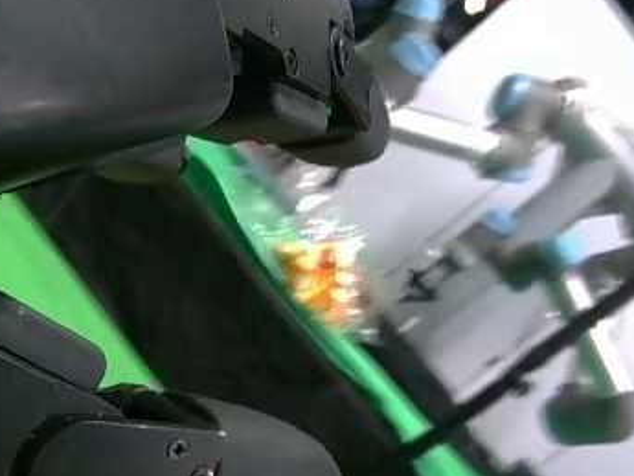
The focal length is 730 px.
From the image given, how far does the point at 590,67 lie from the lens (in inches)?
76.04

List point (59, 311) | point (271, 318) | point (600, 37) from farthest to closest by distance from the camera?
point (600, 37)
point (271, 318)
point (59, 311)

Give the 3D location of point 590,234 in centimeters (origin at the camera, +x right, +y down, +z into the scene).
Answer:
(65.1, -0.5, 179.4)

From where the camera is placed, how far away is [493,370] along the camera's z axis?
1.94m

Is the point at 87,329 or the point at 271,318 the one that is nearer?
the point at 87,329

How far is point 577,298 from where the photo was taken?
1498mm

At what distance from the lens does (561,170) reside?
1.74 m

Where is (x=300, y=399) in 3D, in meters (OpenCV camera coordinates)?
(-0.023, 0.216, 0.949)

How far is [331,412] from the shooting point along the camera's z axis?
941 millimetres

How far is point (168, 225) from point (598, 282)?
3.798 feet

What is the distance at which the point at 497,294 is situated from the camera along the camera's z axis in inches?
75.95

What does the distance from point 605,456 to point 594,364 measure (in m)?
0.55

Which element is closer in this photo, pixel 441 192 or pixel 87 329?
pixel 87 329

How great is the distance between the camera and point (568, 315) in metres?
1.51

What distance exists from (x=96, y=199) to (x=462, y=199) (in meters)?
1.18

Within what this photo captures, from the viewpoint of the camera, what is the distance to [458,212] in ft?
6.43

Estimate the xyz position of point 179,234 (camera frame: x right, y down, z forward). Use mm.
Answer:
(-190, -4, 984)

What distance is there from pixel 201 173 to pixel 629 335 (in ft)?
4.57

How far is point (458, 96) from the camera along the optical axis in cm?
196.0

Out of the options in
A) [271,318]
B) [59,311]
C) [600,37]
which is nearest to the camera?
[59,311]

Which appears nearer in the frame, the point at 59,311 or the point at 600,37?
the point at 59,311

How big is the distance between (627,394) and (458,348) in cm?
51.0

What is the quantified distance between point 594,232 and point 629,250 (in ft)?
0.30
